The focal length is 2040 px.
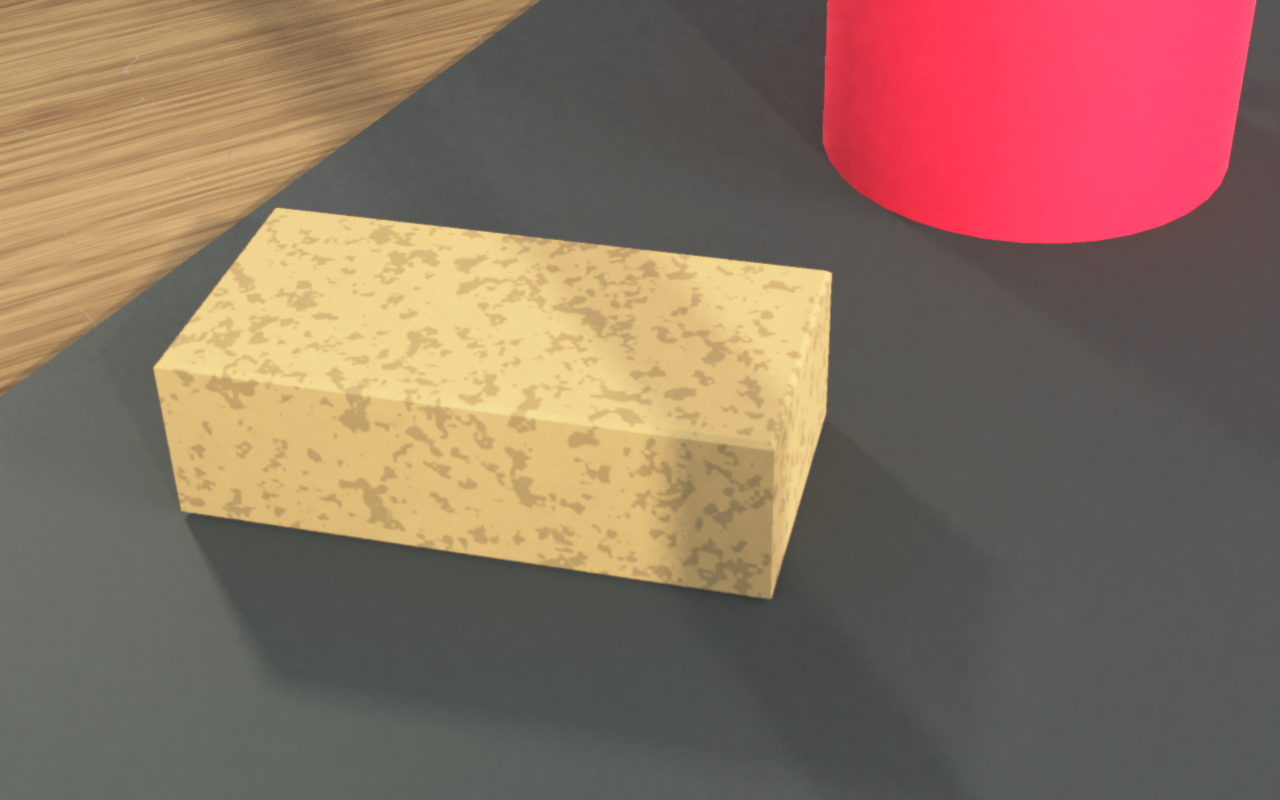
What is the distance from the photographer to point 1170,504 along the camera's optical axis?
1.020ft

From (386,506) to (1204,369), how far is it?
13.8cm

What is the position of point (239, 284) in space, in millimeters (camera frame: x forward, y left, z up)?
(314, 62, 18)

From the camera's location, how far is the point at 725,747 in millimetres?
271

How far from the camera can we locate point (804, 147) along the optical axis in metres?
0.403

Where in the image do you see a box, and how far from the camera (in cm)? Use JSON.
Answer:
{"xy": [505, 398], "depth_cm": 28.8}

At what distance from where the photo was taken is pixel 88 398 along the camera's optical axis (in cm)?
33.9

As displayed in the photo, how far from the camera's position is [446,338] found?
30.0 cm

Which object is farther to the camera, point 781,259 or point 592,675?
point 781,259

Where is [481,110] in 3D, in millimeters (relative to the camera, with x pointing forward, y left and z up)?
(418, 33, 59)

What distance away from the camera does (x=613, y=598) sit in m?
0.296

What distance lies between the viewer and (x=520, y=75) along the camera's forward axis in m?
0.431

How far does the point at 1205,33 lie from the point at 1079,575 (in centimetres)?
11.3

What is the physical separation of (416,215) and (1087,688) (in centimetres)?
16.6

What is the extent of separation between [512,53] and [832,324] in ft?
0.402

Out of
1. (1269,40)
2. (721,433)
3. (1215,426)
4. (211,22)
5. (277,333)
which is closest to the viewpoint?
(721,433)

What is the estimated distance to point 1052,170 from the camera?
1.193ft

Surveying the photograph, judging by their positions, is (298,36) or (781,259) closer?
(781,259)
